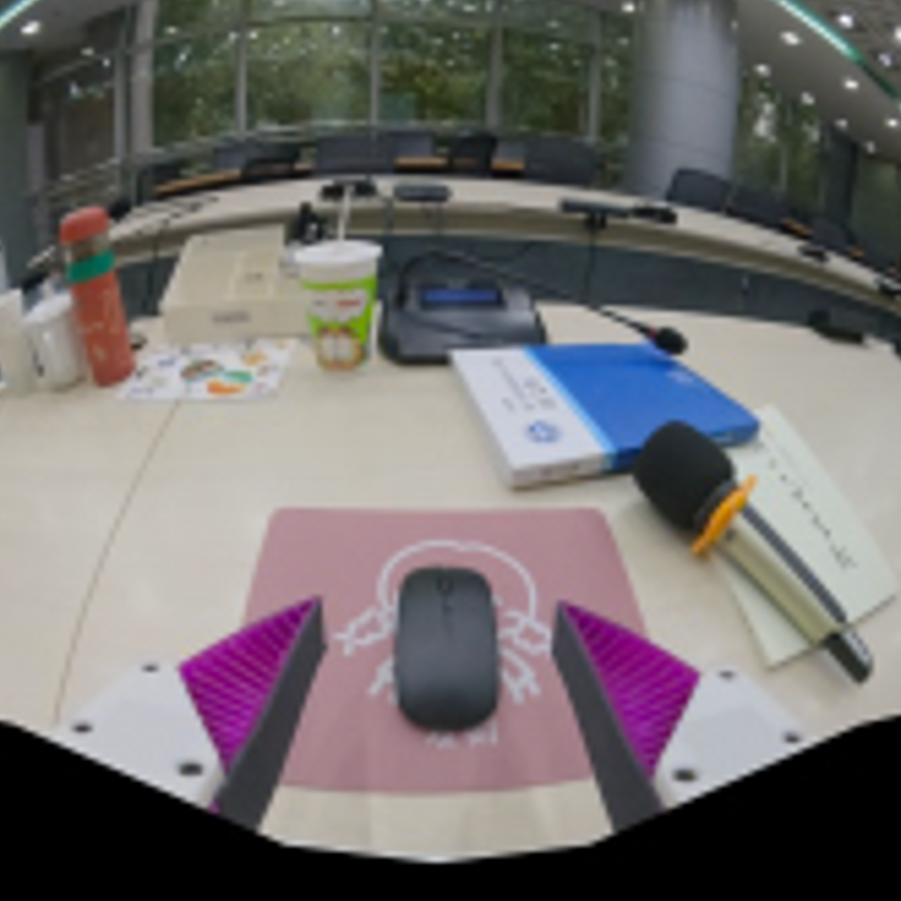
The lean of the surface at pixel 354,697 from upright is 90°.
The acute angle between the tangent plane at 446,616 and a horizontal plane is 5°.
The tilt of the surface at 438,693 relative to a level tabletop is 28°.
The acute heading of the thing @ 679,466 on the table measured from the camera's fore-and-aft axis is 47°.
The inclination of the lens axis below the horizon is 38°.
